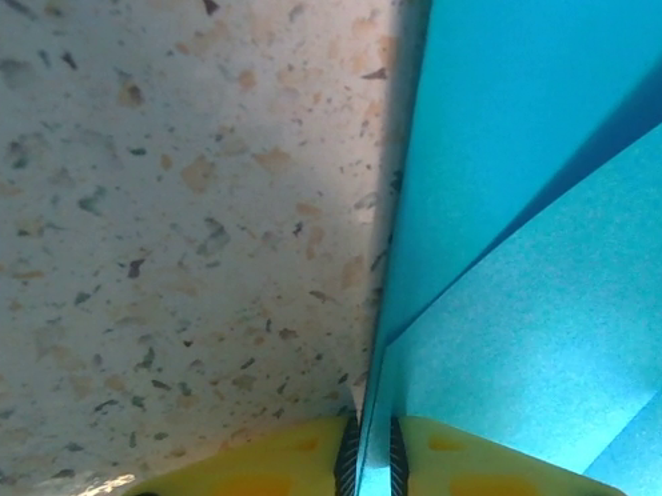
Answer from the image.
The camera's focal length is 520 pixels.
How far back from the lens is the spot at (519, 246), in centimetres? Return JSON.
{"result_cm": 8.3}
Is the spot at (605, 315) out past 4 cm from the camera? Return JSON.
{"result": true}
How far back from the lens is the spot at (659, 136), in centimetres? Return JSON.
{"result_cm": 8.1}
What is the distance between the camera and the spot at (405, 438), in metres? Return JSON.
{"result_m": 0.078}
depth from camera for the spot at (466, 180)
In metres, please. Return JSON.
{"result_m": 0.075}
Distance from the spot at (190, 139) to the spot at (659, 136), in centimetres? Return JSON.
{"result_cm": 7.3}
